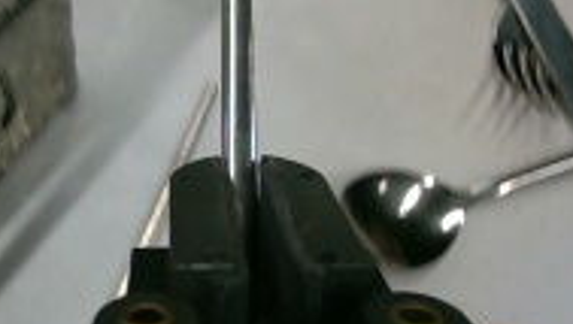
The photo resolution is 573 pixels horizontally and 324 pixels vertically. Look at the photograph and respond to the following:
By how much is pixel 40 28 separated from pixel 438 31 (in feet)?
0.533

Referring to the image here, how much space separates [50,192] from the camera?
0.698 feet

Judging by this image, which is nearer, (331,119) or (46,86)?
(46,86)

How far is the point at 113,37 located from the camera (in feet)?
0.782

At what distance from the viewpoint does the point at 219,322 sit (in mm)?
75

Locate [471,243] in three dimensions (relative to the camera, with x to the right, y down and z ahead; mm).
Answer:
(63, 29, 242)

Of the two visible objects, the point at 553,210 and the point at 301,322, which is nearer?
the point at 301,322

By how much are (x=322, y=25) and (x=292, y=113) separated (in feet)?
0.133

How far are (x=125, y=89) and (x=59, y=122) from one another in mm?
27

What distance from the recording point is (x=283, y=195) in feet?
0.291

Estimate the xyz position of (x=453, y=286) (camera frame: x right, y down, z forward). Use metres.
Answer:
(0.056, 0.042, 0.235)

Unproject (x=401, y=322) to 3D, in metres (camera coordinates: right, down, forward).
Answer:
(0.012, 0.017, 0.071)

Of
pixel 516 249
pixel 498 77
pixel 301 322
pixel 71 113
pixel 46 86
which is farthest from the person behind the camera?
pixel 498 77

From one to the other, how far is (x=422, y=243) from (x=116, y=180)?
10.4 cm

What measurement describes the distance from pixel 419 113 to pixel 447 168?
2.3 cm

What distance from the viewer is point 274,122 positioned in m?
0.241

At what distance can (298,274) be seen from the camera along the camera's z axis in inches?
2.99

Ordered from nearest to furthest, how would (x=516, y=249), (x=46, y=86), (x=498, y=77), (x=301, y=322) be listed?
(x=301, y=322), (x=46, y=86), (x=516, y=249), (x=498, y=77)

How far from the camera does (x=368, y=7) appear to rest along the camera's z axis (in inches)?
10.56

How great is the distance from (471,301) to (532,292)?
0.075ft

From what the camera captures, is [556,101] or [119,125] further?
[556,101]

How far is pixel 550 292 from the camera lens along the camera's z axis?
24.2 cm

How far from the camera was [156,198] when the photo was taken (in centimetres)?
22.1
